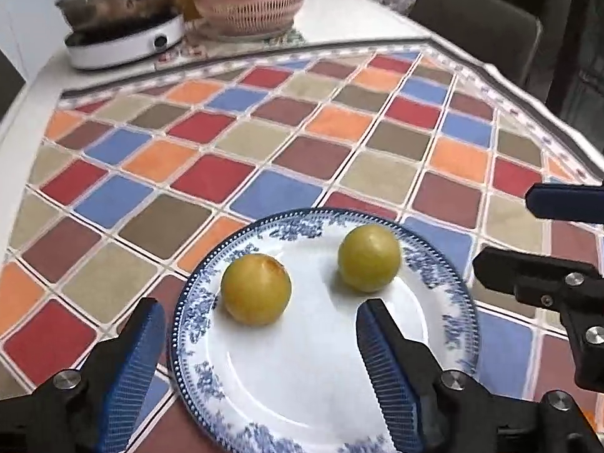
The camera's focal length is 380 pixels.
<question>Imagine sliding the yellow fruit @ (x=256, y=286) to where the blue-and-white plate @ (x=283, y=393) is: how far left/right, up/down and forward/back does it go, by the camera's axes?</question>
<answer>0.7 inches to the right, 2.7 inches down, 0.7 inches back</answer>
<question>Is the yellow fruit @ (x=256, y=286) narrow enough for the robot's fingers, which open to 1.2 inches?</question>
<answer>no</answer>
